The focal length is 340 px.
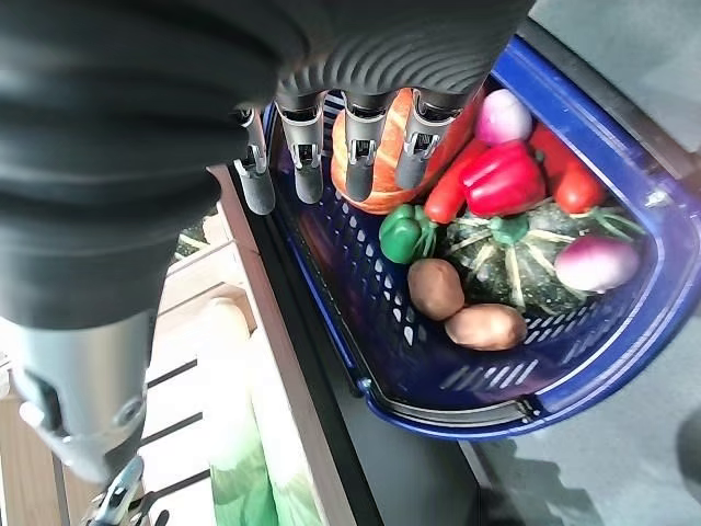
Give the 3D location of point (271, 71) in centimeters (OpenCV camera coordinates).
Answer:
(-1.1, -3.7, 6.2)

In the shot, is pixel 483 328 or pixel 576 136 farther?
pixel 483 328

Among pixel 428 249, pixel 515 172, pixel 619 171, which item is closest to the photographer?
pixel 619 171

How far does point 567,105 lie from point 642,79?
0.400 metres

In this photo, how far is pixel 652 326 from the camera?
23.1cm

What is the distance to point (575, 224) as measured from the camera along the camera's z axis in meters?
0.420

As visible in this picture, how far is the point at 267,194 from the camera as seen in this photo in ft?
0.533

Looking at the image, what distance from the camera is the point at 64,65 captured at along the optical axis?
4.0 cm

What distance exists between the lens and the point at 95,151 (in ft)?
0.152

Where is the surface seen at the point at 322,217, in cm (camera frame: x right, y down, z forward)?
(-1.5, -9.8, 53.8)

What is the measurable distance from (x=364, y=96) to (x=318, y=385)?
1.078 feet

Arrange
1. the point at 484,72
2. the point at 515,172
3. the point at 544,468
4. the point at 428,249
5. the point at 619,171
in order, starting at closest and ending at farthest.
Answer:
the point at 484,72
the point at 619,171
the point at 515,172
the point at 428,249
the point at 544,468

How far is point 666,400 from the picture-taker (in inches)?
20.43

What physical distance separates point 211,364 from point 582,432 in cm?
62.5

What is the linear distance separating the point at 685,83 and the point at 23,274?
0.714 meters

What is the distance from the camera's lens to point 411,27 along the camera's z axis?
2.71 inches

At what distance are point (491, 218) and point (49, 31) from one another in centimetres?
50.0

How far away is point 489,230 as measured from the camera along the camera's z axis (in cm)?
47.6

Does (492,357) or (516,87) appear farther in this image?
(492,357)

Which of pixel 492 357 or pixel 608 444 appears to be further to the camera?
pixel 608 444

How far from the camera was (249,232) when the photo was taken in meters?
0.441

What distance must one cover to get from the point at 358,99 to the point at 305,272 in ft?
1.120

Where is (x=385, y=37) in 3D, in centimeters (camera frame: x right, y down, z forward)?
(1.1, -4.9, 7.0)
